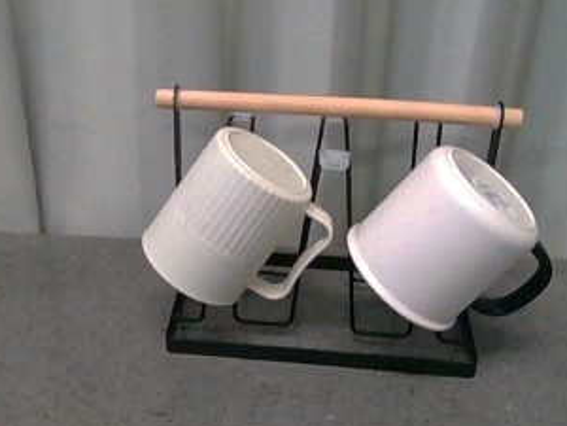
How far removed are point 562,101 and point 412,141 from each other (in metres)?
0.183

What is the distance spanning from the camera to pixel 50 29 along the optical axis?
61.8 centimetres

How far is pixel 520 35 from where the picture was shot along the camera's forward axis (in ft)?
2.123

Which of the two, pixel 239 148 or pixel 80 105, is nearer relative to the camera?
pixel 239 148

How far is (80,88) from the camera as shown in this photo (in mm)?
637

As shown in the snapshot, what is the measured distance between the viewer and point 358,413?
0.503 m

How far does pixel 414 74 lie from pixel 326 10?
0.349 feet

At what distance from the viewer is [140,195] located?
67.9 cm

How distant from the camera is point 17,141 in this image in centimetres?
65.3

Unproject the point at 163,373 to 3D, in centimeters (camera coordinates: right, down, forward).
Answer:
(-8.6, 11.5, 52.8)

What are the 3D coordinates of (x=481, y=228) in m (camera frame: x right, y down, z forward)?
(0.116, 0.009, 0.458)

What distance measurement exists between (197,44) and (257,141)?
14.4 centimetres

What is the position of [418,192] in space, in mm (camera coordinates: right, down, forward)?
(83, -13, 479)

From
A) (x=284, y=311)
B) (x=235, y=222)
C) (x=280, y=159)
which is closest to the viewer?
(x=235, y=222)

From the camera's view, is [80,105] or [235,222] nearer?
[235,222]

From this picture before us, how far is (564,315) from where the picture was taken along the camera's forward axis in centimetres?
61.9

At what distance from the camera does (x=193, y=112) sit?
1.817 feet

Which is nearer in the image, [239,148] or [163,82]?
[239,148]

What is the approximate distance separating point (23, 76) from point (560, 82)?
18.01 inches

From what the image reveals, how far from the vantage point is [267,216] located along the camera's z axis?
1.577 feet

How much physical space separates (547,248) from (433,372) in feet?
0.794

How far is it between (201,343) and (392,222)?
6.62 inches

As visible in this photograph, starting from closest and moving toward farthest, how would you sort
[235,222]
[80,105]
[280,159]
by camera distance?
[235,222]
[280,159]
[80,105]
